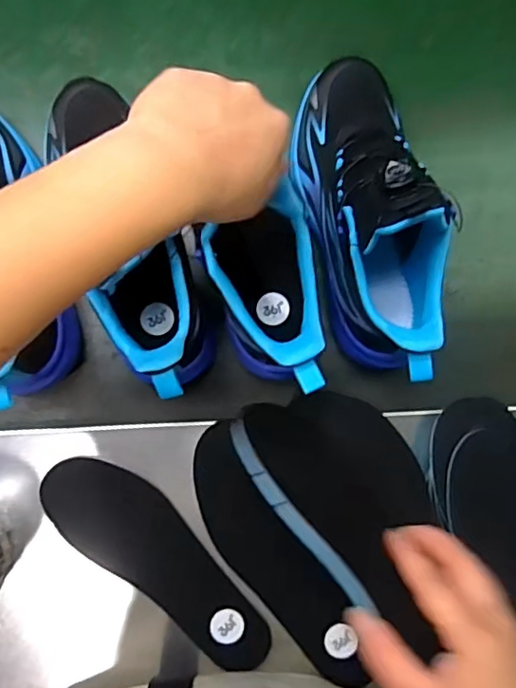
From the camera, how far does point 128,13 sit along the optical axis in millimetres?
506

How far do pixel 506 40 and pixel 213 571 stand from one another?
1.729 ft

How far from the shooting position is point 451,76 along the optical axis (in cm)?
51.1

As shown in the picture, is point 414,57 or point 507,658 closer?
point 507,658

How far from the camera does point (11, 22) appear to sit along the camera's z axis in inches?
19.76

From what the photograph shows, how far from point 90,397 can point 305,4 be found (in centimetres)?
39.5

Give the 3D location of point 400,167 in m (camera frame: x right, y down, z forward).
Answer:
(0.093, -0.115, 0.374)

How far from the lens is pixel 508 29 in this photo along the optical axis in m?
0.509

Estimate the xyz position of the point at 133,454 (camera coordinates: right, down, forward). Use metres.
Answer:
(-0.139, 0.123, 0.638)

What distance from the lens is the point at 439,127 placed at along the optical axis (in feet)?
1.694

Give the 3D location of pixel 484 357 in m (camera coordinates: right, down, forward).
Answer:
(0.203, 0.012, 0.510)

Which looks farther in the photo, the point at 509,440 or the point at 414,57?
the point at 414,57

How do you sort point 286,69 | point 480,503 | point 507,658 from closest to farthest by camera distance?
point 507,658
point 480,503
point 286,69

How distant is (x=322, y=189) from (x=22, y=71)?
0.941 feet

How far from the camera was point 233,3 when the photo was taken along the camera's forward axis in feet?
1.679

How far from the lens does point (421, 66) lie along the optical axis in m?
0.510

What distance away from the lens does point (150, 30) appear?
50.5 cm

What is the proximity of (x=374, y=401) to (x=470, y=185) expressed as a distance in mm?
217

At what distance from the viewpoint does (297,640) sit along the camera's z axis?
461 mm

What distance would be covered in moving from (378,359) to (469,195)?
18.2 centimetres

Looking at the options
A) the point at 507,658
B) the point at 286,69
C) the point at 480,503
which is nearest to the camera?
the point at 507,658

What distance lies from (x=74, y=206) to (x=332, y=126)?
0.298 metres

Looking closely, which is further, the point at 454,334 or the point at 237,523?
the point at 454,334
